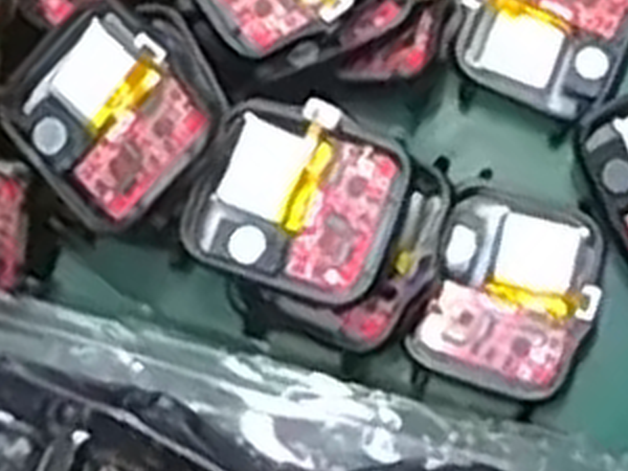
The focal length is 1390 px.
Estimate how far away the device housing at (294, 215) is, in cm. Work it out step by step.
Edge pixels: (205, 163), (394, 237)
True size: about 4.2 cm
Size in pixels = sqrt((394 - 205)^2 + (237 - 163)^2) = 203 px
Distance from the camera = focal length * true size / size in pixels = 1390 * 4.2 / 203 = 28.8 cm
